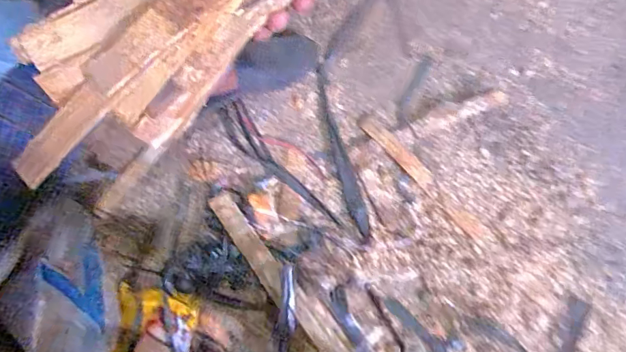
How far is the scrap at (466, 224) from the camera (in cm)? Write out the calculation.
Edges: (454, 213), (484, 239)
Real span ≈ 6.8 cm
Apparent span = √((484 - 454)² + (239 - 213)²) = 40 px
Focal length ≈ 440 px
Depth = focal length × real span / apparent span = 440 × 6.8 / 40 = 74.8 cm
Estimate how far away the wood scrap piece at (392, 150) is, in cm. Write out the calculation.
Edges: (364, 119), (433, 187)
Real span ≈ 17.6 cm
Apparent span = √((433 - 364)² + (187 - 119)²) = 97 px
Depth = focal length × real span / apparent span = 440 × 17.6 / 97 = 79.8 cm
